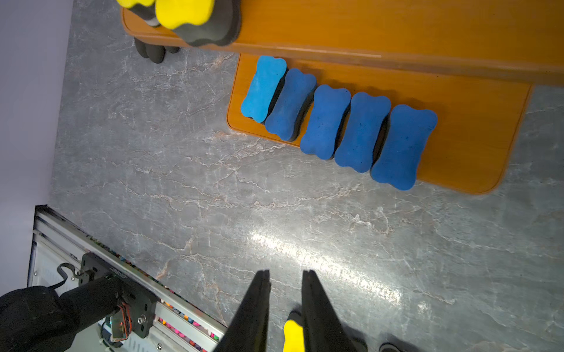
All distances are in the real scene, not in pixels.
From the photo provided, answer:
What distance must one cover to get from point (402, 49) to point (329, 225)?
18.4cm

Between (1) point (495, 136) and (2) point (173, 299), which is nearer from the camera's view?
(1) point (495, 136)

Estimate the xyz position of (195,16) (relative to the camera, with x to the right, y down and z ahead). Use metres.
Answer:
(-0.042, -0.068, 0.093)

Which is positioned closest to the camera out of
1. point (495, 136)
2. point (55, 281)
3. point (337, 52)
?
point (337, 52)

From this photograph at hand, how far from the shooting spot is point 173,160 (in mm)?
316

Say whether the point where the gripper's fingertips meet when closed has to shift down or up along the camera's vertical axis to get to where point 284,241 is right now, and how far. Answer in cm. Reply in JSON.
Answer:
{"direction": "down", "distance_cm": 3.2}

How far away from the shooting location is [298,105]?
0.700 ft

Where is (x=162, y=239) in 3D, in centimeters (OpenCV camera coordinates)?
(-19.7, 10.5, 32.3)

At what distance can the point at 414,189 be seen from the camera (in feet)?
0.668

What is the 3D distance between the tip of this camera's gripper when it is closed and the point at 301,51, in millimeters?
107

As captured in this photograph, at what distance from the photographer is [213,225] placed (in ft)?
0.945

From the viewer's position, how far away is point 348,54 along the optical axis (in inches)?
3.52

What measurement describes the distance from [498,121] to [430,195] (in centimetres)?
8.2

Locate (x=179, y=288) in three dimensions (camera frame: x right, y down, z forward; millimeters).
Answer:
(-163, 173, 310)

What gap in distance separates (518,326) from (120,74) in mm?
618

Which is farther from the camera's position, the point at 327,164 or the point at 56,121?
the point at 56,121

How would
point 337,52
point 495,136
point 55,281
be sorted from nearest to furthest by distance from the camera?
point 337,52, point 495,136, point 55,281

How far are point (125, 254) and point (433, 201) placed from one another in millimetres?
476

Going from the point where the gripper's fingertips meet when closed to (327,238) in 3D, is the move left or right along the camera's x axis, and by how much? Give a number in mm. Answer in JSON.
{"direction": "right", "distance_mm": 51}

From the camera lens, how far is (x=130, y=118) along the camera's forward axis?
13.89 inches

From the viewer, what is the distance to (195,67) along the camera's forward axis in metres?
0.303

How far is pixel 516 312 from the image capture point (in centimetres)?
17.6

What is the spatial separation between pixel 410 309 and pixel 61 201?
2.151ft

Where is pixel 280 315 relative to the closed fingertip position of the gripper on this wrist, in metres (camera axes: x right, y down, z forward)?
(-0.004, 0.121, 0.156)

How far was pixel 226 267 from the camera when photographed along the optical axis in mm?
280

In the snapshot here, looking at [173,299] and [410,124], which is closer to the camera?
[410,124]

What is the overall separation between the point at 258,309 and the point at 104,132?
0.469 meters
